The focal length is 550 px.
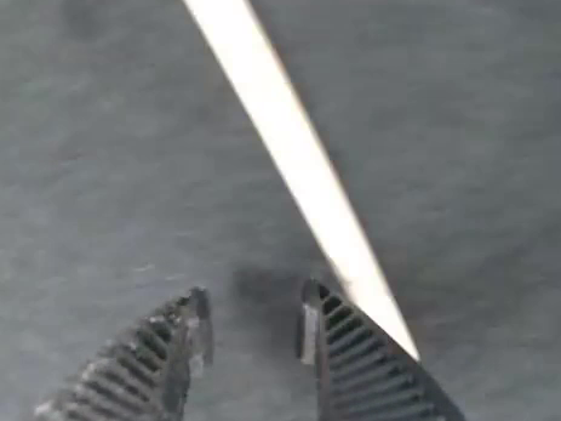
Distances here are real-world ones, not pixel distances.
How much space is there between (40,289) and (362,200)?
8.1 centimetres

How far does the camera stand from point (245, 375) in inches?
5.70

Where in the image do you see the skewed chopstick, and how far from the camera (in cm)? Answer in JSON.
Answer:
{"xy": [276, 129], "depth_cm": 11.8}

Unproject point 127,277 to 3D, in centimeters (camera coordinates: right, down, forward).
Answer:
(-3.7, 1.6, 13.2)

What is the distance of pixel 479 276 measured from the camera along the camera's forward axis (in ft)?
0.44

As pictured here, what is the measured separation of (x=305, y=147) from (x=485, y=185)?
41mm

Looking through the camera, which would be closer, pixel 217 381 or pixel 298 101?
pixel 298 101

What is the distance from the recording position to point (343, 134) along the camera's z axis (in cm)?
11.9

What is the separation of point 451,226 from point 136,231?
0.239 feet

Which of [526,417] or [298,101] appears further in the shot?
[526,417]

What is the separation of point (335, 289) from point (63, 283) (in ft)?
0.22

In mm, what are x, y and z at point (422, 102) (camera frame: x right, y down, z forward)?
(29, -22, 117)

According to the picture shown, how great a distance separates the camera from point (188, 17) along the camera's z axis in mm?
108

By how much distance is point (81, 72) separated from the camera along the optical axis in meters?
0.11

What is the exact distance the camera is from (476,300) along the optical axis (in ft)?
0.45

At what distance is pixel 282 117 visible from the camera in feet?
0.38

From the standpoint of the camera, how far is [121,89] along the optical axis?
0.372 ft
